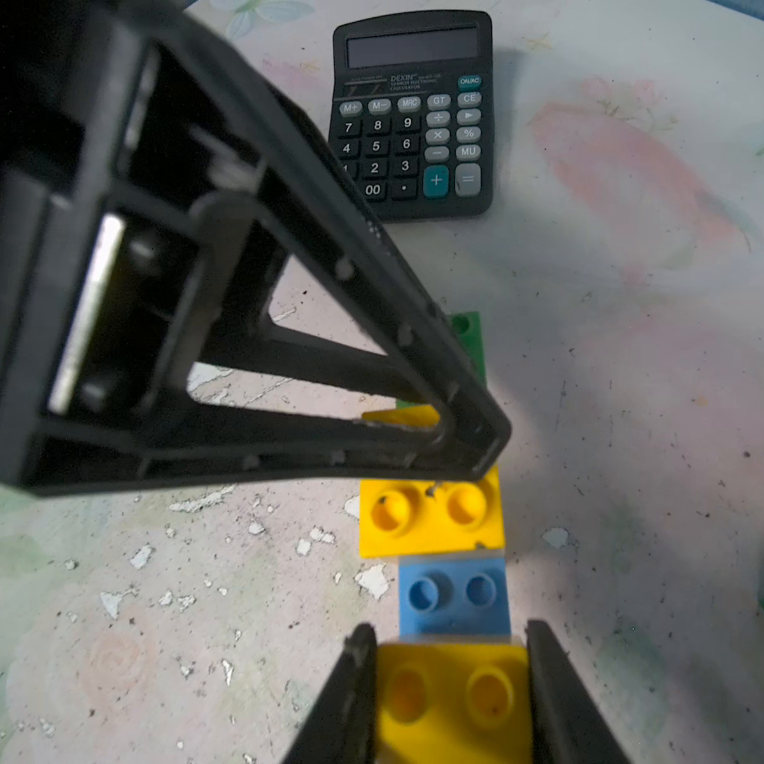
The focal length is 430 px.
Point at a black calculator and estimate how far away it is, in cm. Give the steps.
Pixel: (412, 118)
Opposite edges: (331, 116), (492, 114)
Span in pixels = √((492 - 331)² + (116 - 114)²) = 161 px
Real span ≈ 12.0 cm
Distance from the camera = focal length · real span / span in pixels = 430 · 12.0 / 161 = 32.0 cm
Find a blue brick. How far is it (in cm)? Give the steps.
Pixel: (450, 595)
Opposite edges: (399, 597), (507, 596)
Span in pixels = √((507 - 399)² + (597 - 596)²) = 108 px
Real span ≈ 2.6 cm
Distance from the camera = focal length · real span / span in pixels = 430 · 2.6 / 108 = 10.4 cm
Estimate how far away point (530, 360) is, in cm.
25.8
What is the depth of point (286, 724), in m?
0.201
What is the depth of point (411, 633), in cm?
10.0
